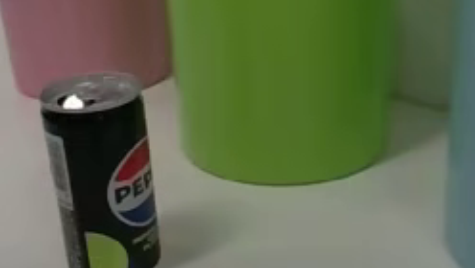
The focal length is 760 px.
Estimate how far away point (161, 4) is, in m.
0.67
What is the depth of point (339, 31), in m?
0.45
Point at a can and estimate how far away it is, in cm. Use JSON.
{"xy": [98, 138], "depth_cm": 36.4}
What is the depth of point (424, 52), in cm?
58.3
